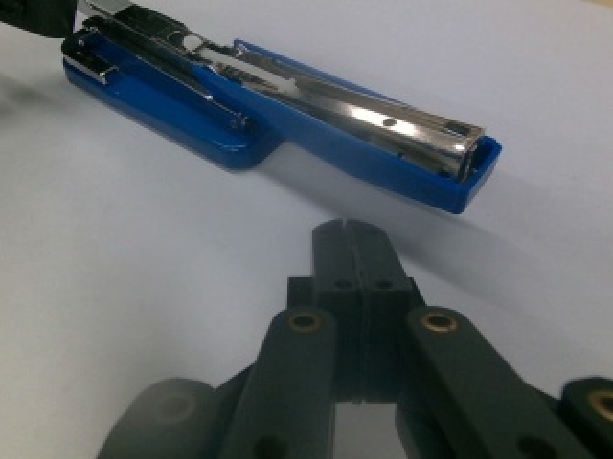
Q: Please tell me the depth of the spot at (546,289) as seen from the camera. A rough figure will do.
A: 130 millimetres
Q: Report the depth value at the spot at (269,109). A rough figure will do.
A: 147 millimetres
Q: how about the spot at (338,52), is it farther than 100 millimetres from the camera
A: yes
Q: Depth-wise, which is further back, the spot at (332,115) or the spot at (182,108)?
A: the spot at (182,108)
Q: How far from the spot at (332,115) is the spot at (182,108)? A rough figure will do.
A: 77 millimetres
